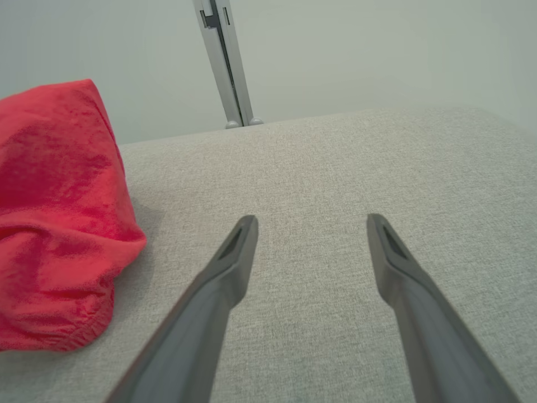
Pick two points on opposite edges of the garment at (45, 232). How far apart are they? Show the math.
Actual span ≈ 16.7 cm
Edges: (45, 85), (45, 348)
Span in the image = 348 − 85 = 263 px
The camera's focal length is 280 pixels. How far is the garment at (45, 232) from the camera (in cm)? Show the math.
Distance from the camera = focal length × actual span ÷ span in the image = 280 × 16.7 ÷ 263 = 17.8 cm
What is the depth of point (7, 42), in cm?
59.9
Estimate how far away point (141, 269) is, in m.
0.216
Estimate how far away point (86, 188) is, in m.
0.193
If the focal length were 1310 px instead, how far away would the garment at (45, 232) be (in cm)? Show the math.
Distance from the camera = focal length × actual span ÷ span in the image = 1310 × 16.7 ÷ 263 = 83.2 cm
